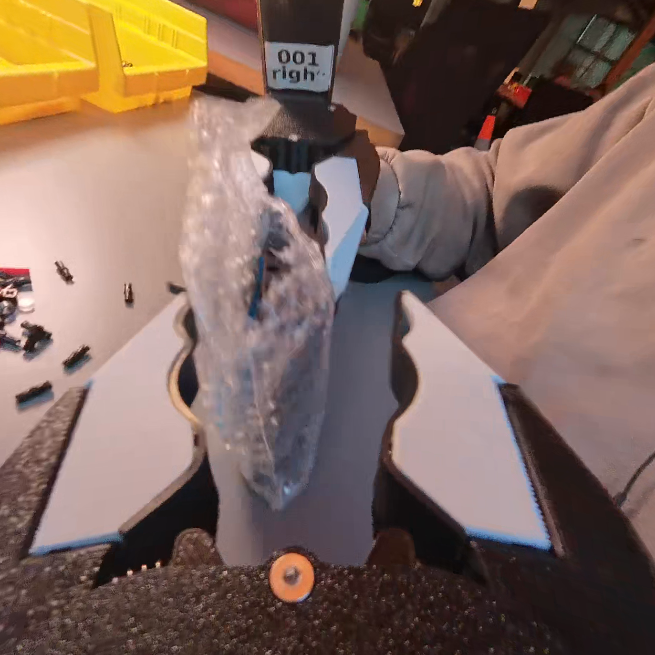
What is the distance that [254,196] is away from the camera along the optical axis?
0.127 m

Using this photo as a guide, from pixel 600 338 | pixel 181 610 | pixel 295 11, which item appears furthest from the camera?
pixel 600 338

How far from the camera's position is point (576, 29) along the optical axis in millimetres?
5217

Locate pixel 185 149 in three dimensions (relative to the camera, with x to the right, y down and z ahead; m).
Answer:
(-0.175, -0.216, 0.462)

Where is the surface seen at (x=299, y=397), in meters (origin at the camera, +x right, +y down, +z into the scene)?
(-0.011, 0.026, 0.140)

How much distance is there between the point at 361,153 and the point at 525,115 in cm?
359.6

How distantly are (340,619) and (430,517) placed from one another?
0.025m

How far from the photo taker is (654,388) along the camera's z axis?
0.196m

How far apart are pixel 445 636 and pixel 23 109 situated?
1.646 feet

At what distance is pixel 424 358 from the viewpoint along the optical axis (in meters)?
0.102

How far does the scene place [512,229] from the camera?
1.253ft

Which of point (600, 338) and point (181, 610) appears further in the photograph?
point (600, 338)

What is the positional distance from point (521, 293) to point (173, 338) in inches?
10.51

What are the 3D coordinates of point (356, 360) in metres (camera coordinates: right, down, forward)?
(0.022, 0.027, 0.303)

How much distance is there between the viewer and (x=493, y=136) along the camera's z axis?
3.476m

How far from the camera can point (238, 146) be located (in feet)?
0.441

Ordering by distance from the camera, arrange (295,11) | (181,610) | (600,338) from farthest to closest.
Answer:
(600,338) → (295,11) → (181,610)

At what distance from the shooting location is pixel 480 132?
2264mm

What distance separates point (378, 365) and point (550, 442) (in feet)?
0.758

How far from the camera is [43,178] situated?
12.45 inches

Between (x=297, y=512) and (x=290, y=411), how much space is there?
0.089 m

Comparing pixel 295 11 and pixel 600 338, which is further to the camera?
pixel 600 338
